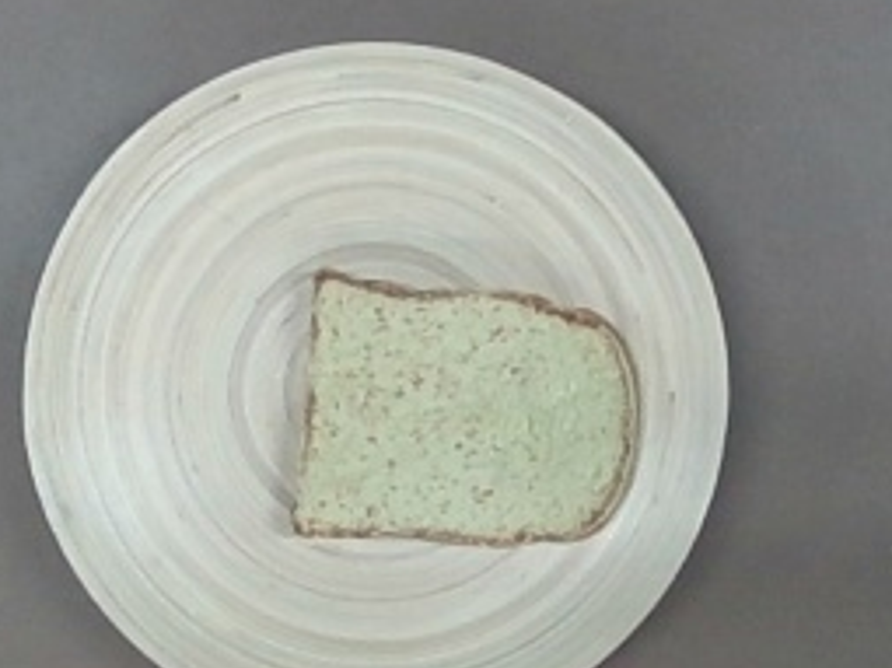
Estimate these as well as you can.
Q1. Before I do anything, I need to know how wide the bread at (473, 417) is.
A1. 0.141 meters

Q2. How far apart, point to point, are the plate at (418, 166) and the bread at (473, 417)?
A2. 0.113 meters

